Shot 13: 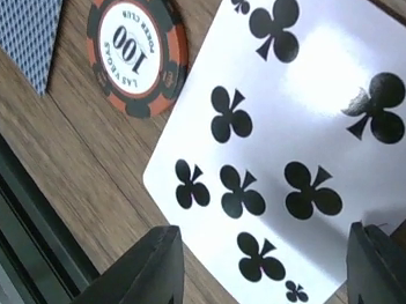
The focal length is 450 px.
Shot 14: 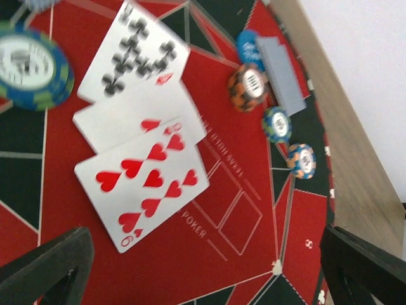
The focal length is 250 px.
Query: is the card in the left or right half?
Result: Left
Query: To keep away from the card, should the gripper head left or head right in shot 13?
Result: Left
